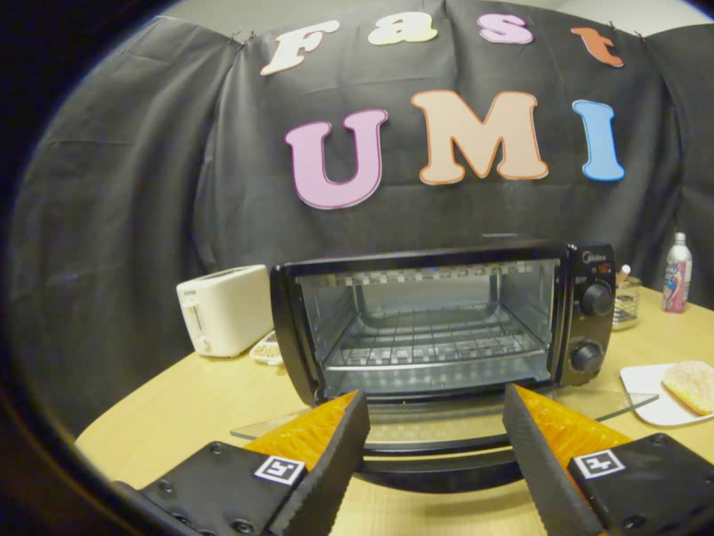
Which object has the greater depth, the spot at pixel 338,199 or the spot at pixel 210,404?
The spot at pixel 338,199

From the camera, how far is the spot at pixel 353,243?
Approximately 77.1 cm

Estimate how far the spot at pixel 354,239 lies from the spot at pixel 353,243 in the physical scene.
Approximately 1.1 cm

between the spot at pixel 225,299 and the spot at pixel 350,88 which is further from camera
The spot at pixel 350,88

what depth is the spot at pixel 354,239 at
Approximately 76.8 cm

